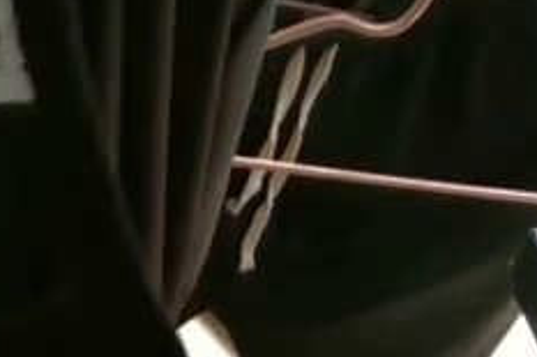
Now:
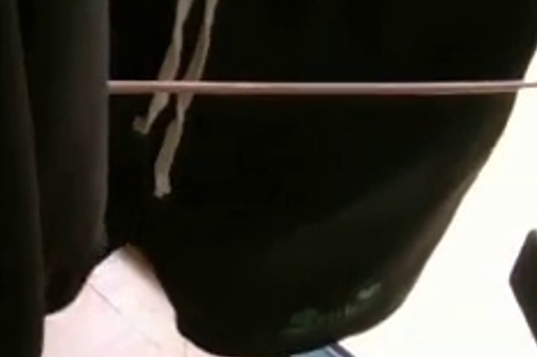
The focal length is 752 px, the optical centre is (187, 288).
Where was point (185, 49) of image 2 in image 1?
[279, 145]
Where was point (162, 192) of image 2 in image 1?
[246, 267]
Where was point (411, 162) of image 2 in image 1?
[481, 260]
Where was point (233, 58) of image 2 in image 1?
[321, 154]
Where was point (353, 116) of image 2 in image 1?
[428, 213]
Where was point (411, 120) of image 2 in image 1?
[483, 222]
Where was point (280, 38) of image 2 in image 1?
[364, 140]
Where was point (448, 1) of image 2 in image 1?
[524, 117]
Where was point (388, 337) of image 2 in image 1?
out of view
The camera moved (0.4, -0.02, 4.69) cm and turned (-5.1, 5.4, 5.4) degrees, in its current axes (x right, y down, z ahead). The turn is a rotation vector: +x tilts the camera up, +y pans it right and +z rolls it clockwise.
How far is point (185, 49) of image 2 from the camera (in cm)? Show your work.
In image 1: (279, 145)
Lens distortion: small
With the camera's turn undone = (279, 145) rotated by (5.1, -5.4, -5.4) degrees = (192, 71)
Parallax in y = 71 - 49 = 22 px
Pixels from centre = 71 - 288 = -217 px
Depth = (focal length * move down - pixels from centre * move ahead) / parallax = (752 * (-0.02) - (-217) * 4.69) / 22 = (-15.04 - (-1017.73)) / 22 = 1002.69 / 22 = 45.6 cm
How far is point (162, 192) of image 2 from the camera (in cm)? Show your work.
In image 1: (246, 267)
Lens distortion: small
With the camera's turn undone = (246, 267) rotated by (5.1, -5.4, -5.4) degrees = (170, 198)
Parallax in x = 170 - 162 = 8 px, too small to triangulate
Depth by eye ~ 54.0 cm
